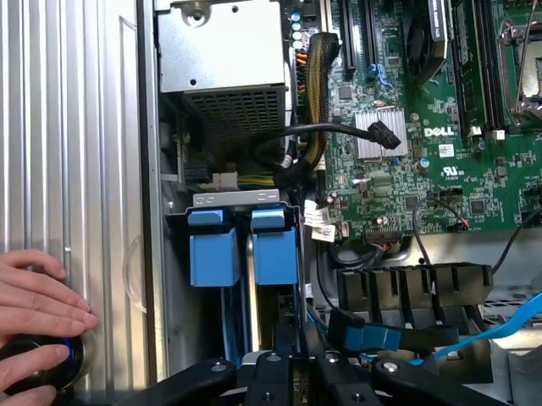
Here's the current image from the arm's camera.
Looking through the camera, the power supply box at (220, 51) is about 17 cm away.
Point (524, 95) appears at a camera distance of 30 cm.
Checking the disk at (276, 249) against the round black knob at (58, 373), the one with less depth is the disk.
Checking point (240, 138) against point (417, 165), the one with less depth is point (240, 138).
